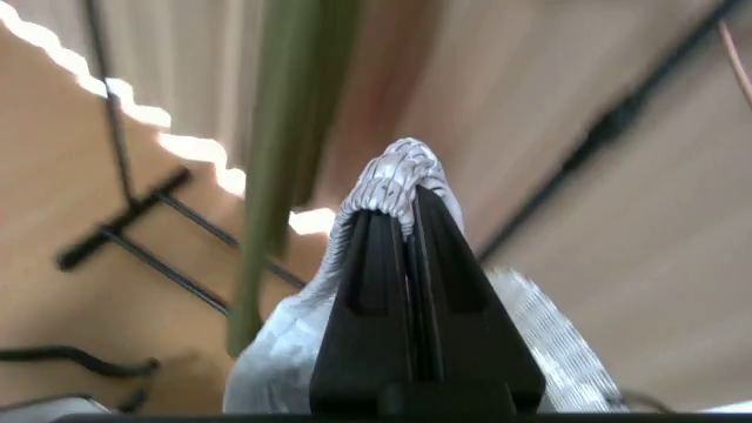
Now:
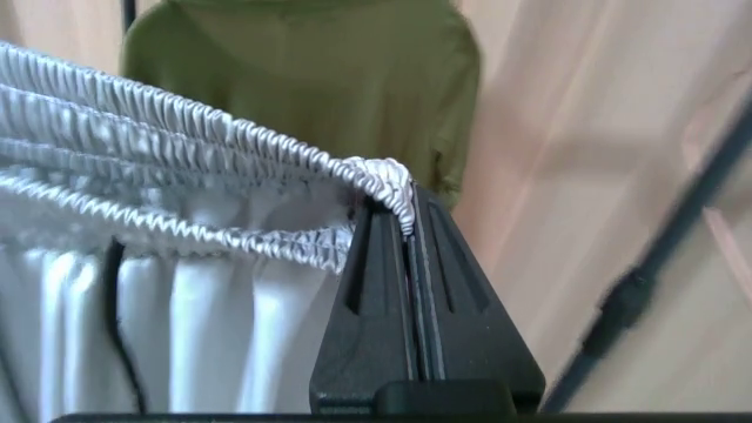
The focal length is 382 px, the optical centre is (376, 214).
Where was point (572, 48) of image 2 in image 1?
out of view
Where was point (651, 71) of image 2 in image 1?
out of view
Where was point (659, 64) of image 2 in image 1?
out of view
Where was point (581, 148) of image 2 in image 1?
out of view
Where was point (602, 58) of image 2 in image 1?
out of view
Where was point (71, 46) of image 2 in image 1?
out of view
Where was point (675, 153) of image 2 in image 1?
out of view
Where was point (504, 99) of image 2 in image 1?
out of view
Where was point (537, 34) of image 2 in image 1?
out of view
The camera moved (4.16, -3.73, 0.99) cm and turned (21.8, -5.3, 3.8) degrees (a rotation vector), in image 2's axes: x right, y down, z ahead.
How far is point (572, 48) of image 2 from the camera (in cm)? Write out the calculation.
Match in image 1: out of view, so can't triangulate
Estimated depth ~ 46.7 cm
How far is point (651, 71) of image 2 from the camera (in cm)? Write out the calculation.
Match in image 1: out of view, so can't triangulate
Estimated depth ~ 44.3 cm
